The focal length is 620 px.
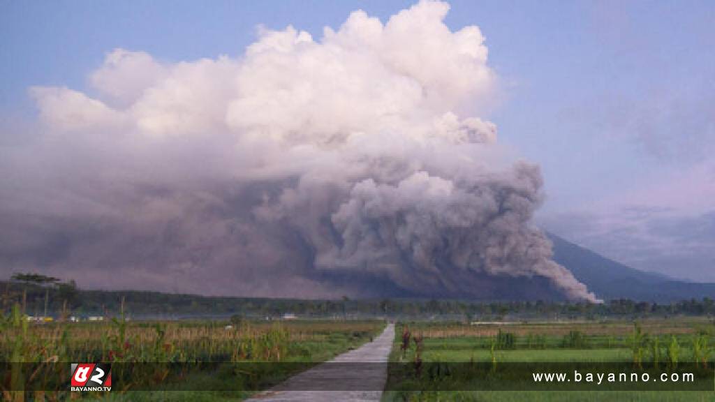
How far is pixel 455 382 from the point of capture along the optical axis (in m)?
21.0

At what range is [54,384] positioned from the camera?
17031mm

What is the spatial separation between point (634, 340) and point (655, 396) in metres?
11.3

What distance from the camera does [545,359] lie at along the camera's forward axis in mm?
32156

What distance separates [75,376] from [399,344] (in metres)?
38.9

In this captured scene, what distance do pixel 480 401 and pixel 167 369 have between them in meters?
10.3

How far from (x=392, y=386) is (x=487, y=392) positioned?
321cm

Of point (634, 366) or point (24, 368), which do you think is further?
point (634, 366)

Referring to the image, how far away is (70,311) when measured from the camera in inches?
750

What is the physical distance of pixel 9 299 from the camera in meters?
14.9

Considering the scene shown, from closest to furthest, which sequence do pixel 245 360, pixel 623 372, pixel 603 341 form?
pixel 623 372
pixel 245 360
pixel 603 341

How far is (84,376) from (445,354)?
82.9 ft

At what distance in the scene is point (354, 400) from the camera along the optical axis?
16.5 m

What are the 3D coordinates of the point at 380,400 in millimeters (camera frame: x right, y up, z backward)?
(614, -5249, -16359)

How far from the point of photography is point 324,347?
44.3 meters

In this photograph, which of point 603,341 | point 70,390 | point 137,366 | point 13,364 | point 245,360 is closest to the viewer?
point 13,364

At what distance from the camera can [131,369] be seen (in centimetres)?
1980

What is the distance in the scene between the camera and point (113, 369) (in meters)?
19.2

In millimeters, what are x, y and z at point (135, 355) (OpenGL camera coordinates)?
(-7689, -5364, -21625)

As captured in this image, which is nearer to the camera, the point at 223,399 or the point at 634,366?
the point at 223,399

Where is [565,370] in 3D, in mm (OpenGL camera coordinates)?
(8284, -6758, -24781)

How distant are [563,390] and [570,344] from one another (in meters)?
32.8

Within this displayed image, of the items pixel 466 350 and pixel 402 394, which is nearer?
pixel 402 394
